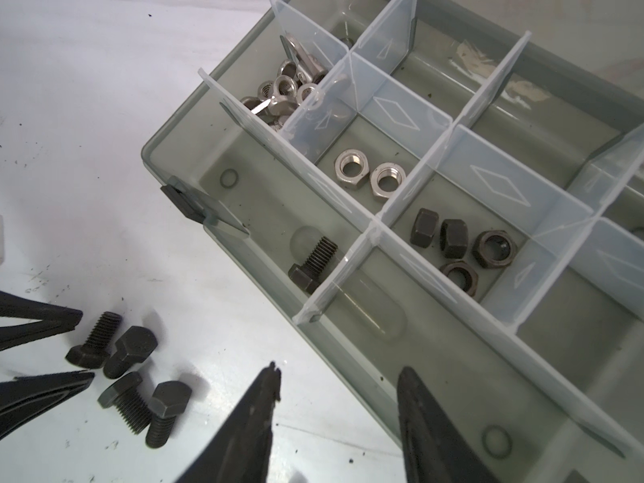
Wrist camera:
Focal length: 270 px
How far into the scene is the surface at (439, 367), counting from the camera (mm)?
165 millimeters
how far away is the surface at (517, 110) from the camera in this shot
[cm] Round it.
17 centimeters
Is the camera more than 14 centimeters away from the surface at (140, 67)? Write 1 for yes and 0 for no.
1
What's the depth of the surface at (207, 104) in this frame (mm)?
191 millimeters
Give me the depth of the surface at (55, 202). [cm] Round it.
25 centimeters
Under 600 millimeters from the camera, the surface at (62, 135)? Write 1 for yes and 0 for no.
1
